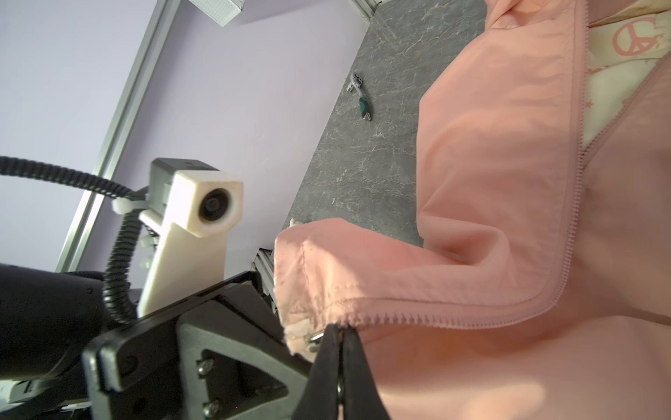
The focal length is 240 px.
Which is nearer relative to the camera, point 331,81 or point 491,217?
point 491,217

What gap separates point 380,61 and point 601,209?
47.6cm

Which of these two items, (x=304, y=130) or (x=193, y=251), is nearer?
(x=193, y=251)

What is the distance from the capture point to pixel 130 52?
1.410 feet

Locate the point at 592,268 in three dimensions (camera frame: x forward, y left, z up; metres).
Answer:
(0.186, -0.201, -0.049)

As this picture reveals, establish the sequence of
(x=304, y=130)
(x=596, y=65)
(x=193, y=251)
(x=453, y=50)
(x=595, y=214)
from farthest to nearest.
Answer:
(x=304, y=130)
(x=453, y=50)
(x=596, y=65)
(x=595, y=214)
(x=193, y=251)

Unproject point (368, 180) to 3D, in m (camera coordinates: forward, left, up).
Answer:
(0.457, -0.059, 0.040)

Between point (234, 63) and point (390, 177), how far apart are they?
0.427m

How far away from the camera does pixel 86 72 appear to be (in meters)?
0.409

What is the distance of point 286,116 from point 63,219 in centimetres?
48.7

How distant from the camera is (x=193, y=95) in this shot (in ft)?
1.659

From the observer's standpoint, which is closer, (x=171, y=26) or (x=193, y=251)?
(x=193, y=251)

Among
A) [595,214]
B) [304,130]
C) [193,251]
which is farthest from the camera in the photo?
[304,130]

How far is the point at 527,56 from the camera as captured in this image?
245 mm

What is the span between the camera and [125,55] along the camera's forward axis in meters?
0.428

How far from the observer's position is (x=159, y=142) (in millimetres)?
497

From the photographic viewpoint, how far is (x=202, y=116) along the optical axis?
525 millimetres

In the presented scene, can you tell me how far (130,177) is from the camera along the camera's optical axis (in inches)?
19.09

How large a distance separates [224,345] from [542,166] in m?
0.271

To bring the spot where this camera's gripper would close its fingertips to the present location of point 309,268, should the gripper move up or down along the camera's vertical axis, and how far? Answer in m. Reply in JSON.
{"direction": "up", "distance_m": 0.020}

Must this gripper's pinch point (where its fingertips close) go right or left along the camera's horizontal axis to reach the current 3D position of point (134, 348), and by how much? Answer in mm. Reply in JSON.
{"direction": "left", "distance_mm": 89}

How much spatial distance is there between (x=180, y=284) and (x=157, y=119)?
0.497 meters

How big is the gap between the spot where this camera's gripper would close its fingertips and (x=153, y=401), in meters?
0.097

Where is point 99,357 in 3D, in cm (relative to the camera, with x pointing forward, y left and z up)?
(9.9, 10.1, -6.1)

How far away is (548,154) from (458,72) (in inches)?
6.07

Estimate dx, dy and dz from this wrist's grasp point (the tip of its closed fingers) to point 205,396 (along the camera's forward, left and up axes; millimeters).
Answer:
(21, 65, -39)

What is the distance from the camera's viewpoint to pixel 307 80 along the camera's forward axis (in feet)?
2.047
